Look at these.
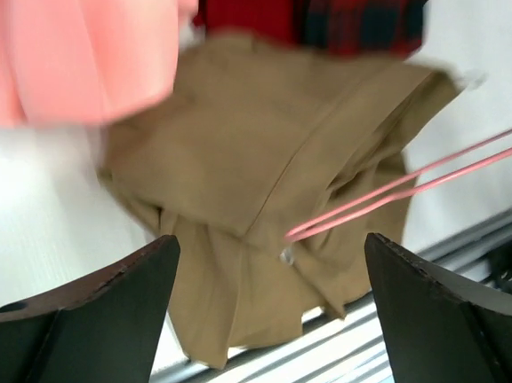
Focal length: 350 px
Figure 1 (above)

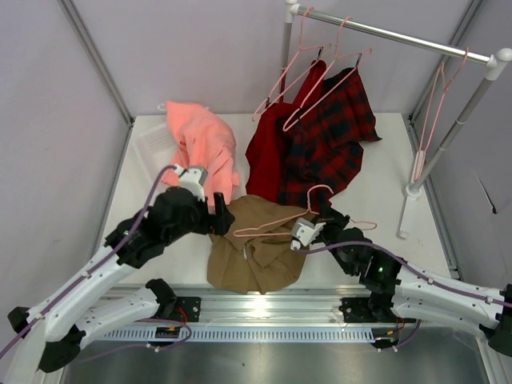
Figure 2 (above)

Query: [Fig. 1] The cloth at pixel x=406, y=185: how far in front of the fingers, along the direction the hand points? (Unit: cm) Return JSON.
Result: {"result_cm": 19.3}
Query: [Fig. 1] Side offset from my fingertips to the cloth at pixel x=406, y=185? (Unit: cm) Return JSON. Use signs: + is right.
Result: {"right_cm": 15.9}
